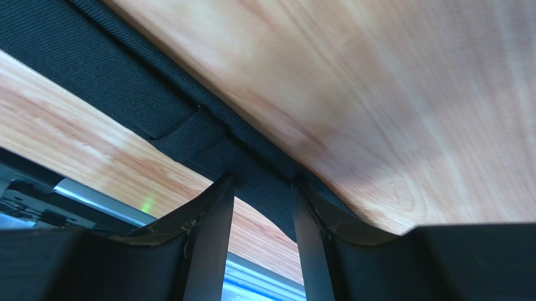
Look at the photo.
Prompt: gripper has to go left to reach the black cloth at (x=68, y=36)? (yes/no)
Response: Yes

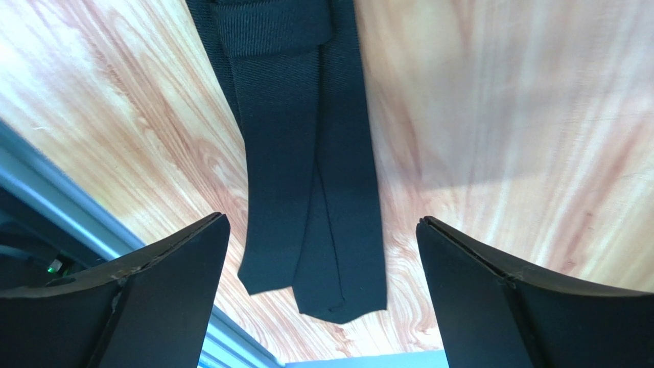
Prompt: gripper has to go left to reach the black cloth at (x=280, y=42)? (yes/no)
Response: Yes

